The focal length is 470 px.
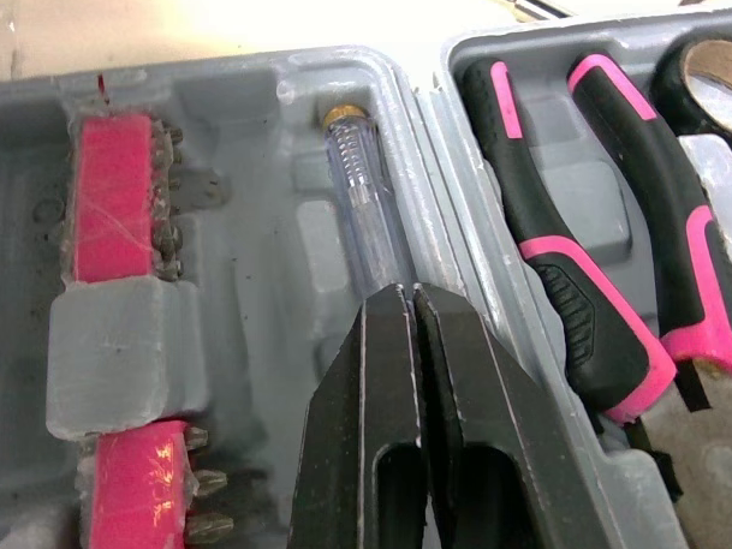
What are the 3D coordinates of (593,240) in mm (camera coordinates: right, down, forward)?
(56, -8, 117)

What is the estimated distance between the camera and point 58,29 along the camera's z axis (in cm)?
14.1

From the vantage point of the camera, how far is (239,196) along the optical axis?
0.117 meters

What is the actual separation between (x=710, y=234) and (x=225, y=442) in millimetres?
120

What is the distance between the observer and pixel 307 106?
0.120 meters

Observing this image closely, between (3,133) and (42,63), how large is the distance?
0.037m

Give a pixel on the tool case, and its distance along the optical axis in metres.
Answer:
[430, 103], 0.118 metres

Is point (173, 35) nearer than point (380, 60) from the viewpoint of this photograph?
No

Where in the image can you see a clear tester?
(361, 190)

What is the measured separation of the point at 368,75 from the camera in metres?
0.121

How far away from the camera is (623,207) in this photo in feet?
0.400

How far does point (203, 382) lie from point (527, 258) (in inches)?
2.96

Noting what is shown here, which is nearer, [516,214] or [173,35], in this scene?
[516,214]

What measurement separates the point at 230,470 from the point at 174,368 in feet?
0.077

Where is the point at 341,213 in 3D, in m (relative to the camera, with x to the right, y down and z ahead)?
(-0.006, -0.015, 0.114)

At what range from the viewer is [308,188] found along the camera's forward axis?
11.7cm

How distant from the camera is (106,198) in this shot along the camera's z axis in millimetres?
104

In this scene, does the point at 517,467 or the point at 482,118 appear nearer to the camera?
the point at 517,467

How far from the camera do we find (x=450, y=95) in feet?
0.388
